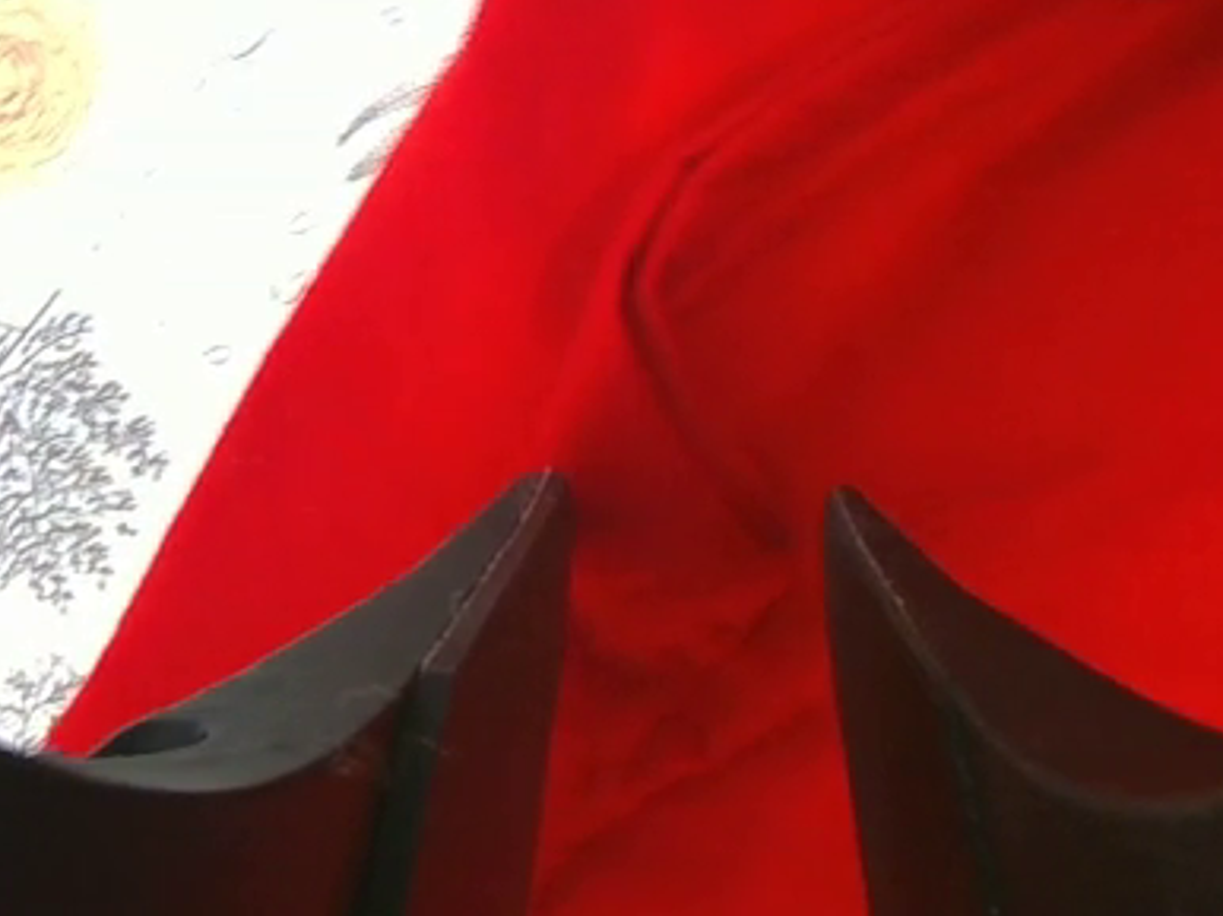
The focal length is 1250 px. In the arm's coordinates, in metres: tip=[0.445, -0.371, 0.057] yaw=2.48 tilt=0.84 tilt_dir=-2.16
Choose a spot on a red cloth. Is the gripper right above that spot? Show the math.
Red cloth: at (695, 540)
Going straight down, the gripper lands at: (705, 472)
Error right in the image ≈ -0.002 m
Error up in the image ≈ -0.010 m
Image right, in the arm's axes = (cos(yaw), sin(yaw)) = (cos(2.48), sin(2.48)) = (-0.789, 0.614)
Image up, in the arm's axes = (-sin(yaw), cos(yaw)) = (-0.614, -0.789)
Move = error right × image right + error up × image up = -0.002 × (-0.789, 0.614) + (-0.010) × (-0.614, -0.789) = (0.008, 0.007) m
Goal = tip + move = (0.445, -0.371) + (0.008, 0.007) = (0.453, -0.364) m
Distance to move = √(0.008² + 0.007²) = 0.011 m
Lined up (within 0.02 m)? 0.011 < 0.02, so yes
